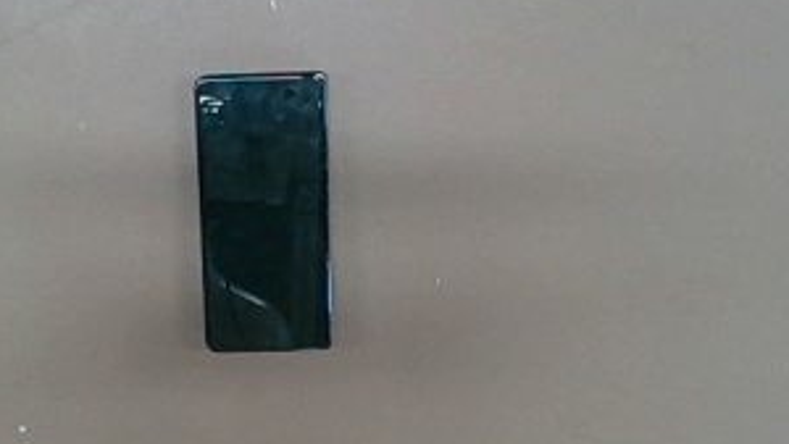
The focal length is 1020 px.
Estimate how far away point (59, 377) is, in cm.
58.7
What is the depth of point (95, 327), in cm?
58.2
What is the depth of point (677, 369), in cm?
59.3
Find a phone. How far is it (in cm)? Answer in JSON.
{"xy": [261, 137], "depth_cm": 55.6}
